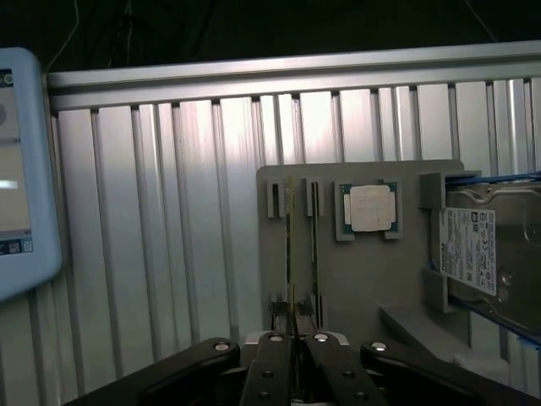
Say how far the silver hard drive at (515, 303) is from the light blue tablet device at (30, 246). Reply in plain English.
From the silver hard drive at (515, 303) to the light blue tablet device at (30, 246) it is 381 mm.
